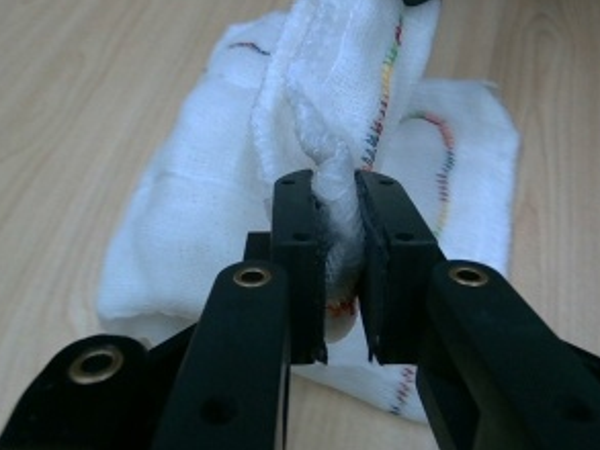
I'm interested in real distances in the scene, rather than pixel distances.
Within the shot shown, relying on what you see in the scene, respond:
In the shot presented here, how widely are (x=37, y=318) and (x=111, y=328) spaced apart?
0.031 metres

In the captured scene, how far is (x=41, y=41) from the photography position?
0.822 feet

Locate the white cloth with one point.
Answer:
[207, 230]

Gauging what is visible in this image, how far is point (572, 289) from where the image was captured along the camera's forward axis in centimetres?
16.0

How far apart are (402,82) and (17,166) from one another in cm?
18.2

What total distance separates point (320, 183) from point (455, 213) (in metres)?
0.096

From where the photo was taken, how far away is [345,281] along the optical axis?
0.095 m

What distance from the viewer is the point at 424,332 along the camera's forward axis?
8.0cm

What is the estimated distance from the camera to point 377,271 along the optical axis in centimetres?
8.4

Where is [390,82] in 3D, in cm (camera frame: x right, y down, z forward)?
(2.3, -3.7, 11.3)

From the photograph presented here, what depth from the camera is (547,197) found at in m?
0.179

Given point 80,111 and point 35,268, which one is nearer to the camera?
point 35,268

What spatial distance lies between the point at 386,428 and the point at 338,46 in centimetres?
11.6

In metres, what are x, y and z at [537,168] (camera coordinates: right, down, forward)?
(0.100, -0.024, 0.186)

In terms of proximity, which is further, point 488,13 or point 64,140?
point 488,13

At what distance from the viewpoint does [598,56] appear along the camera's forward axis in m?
0.215

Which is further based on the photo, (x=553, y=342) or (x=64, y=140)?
(x=64, y=140)

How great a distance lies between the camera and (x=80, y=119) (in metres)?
0.218
